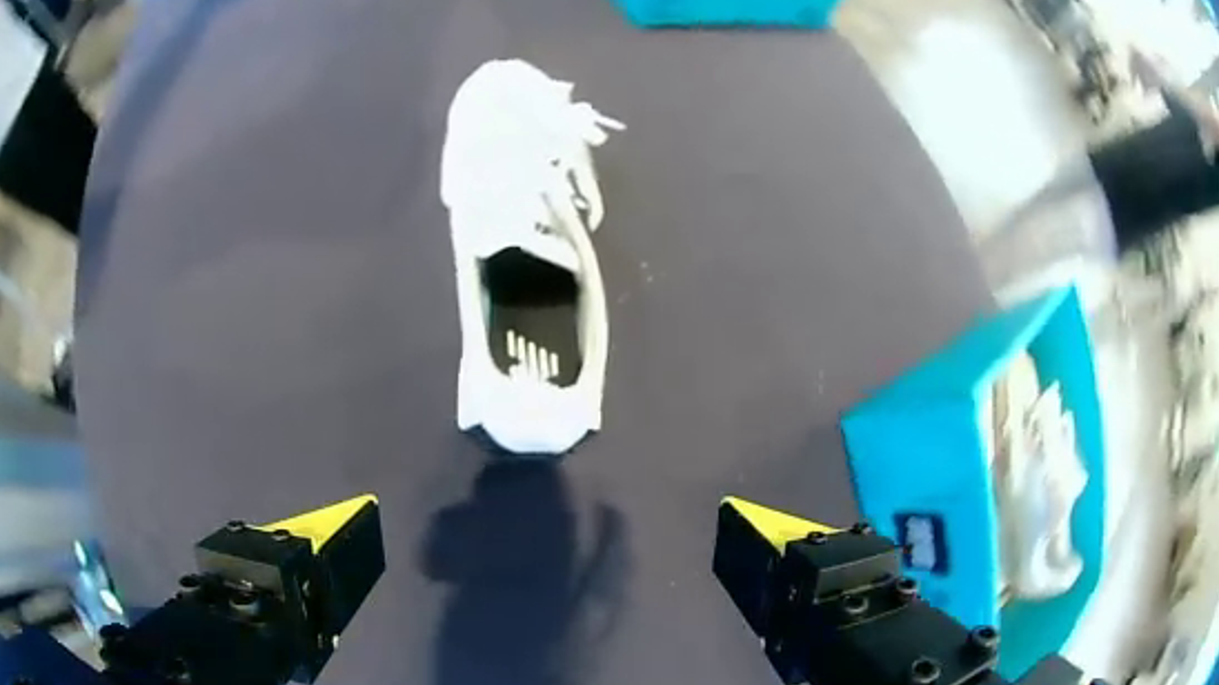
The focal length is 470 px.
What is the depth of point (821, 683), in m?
0.052
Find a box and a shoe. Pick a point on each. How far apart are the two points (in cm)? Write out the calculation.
Box: at (944, 459), depth ≈ 21.6 cm
Shoe: at (526, 245), depth ≈ 22.8 cm
Offset in the image plane ≈ 29.4 cm
Depth offset = 22.8 - 21.6 = 1.2 cm
Straight-line distance = √(offset in the image plane² + depth offset²) = √(29.4² + 1.2²) = 29.4 cm
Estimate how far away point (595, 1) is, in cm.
41.1
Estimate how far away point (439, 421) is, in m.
0.302
